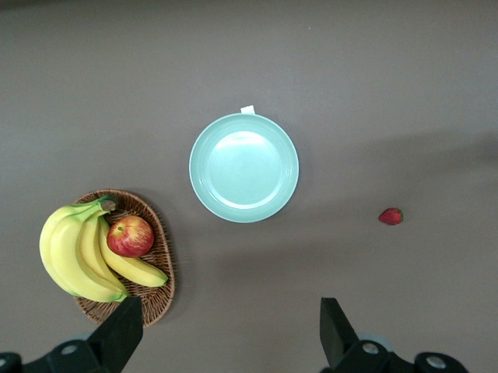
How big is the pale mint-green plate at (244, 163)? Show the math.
True size ≈ 19.7 cm
Opposite edges: (243, 113), (243, 222)
Size in the image = 222 - 113 = 109 px
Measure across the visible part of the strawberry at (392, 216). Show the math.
True size ≈ 4.0 cm
Opposite edges: (379, 216), (402, 216)
Size in the image = 402 - 379 = 23 px
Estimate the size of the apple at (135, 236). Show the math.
True size ≈ 7.8 cm
Opposite edges: (107, 236), (153, 236)
Size in the image = 153 - 107 = 46 px
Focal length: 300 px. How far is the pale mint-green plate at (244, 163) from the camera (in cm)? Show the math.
Distance from the camera = focal length · true size / size in the image = 300 · 19.7 / 109 = 54.2 cm
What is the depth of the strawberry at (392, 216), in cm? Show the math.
Distance from the camera = focal length · true size / size in the image = 300 · 4.0 / 23 = 52.2 cm
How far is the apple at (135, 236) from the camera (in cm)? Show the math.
Distance from the camera = focal length · true size / size in the image = 300 · 7.8 / 46 = 50.9 cm
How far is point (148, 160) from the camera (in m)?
0.574
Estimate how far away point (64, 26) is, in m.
0.555
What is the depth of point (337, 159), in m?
0.559
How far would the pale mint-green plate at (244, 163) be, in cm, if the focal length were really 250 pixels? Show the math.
Distance from the camera = focal length · true size / size in the image = 250 · 19.7 / 109 = 45.2 cm
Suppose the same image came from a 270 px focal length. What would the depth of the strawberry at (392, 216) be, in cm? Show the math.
Distance from the camera = focal length · true size / size in the image = 270 · 4.0 / 23 = 47.0 cm
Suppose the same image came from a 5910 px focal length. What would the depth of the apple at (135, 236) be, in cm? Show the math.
Distance from the camera = focal length · true size / size in the image = 5910 · 7.8 / 46 = 1002.1 cm
